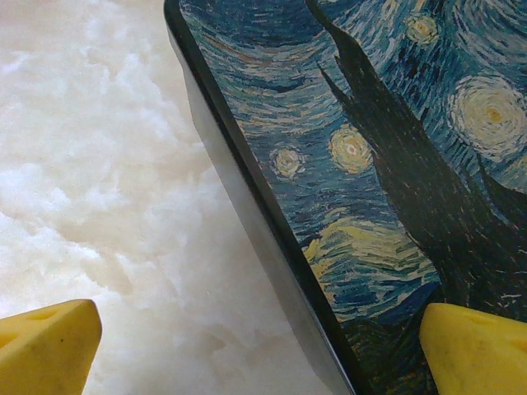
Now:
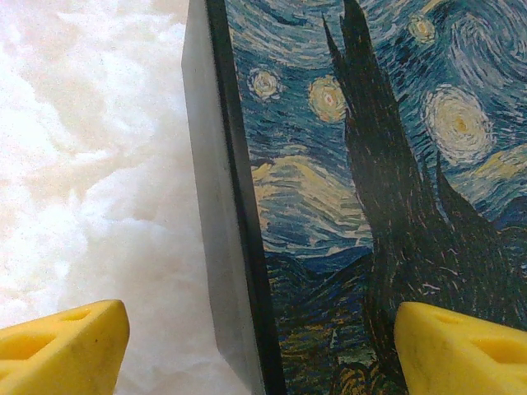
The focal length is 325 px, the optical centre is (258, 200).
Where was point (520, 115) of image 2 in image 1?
out of view
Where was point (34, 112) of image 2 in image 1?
[161, 108]
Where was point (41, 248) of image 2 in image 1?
[166, 221]
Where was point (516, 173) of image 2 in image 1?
out of view
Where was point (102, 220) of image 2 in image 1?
[213, 200]
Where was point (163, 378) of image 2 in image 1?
[263, 340]
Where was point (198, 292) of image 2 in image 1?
hidden
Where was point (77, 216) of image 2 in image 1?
[194, 195]
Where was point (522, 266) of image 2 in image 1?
out of view
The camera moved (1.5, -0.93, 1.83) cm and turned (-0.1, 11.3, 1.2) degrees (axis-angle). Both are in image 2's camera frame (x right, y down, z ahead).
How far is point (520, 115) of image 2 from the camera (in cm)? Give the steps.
Match in image 1: out of view, so can't triangulate
Depth ≈ 13.4 cm
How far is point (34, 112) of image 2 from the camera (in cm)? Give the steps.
Match in image 1: (161, 108)
Lens distortion: small
With the camera's turn undone = (161, 108) rotated by (0.1, -11.3, -1.2) degrees = (84, 102)
Parallax in x = 84 - 34 = 50 px
Pixels from centre = 84 - 258 = -174 px
Depth = (focal length * move right - pixels from centre * move ahead) / parallax = (325 * 1.5 - (-174) * 1.83) / 50 = (487.5 - (-318.42)) / 50 = 805.92 / 50 = 16.1 cm
